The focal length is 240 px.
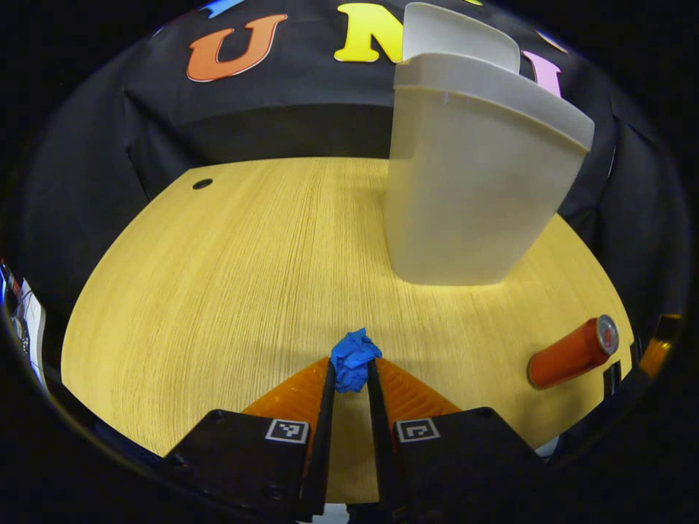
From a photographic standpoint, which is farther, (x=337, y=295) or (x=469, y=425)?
(x=337, y=295)

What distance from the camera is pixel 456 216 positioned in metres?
0.15

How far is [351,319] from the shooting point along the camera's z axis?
189 millimetres

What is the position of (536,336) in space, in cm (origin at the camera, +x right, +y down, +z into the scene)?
(19.1, 8.6, 16.9)

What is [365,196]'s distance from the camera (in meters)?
0.32

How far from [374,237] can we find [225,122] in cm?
43.8

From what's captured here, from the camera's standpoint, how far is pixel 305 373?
0.11 meters

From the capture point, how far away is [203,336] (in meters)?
0.17

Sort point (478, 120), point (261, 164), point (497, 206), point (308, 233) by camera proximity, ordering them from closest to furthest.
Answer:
point (478, 120), point (497, 206), point (308, 233), point (261, 164)

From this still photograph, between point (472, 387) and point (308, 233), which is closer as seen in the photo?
point (472, 387)

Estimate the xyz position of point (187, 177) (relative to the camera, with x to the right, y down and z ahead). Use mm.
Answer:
(-369, -219, 403)

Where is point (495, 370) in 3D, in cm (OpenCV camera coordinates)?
(12.5, 10.6, 15.1)

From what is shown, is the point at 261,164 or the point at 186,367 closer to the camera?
the point at 186,367

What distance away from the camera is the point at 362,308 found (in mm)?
197

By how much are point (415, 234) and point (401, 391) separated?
0.12 m

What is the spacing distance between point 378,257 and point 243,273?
14.0cm

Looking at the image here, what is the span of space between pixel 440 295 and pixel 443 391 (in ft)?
0.33

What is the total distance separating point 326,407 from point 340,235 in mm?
207

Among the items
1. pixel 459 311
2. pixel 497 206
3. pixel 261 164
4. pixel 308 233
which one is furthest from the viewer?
pixel 261 164

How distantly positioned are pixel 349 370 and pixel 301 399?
0.152 ft

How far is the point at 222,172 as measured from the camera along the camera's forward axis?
0.40 meters

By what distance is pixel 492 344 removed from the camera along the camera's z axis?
0.17 meters

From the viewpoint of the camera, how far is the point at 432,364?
0.16 m
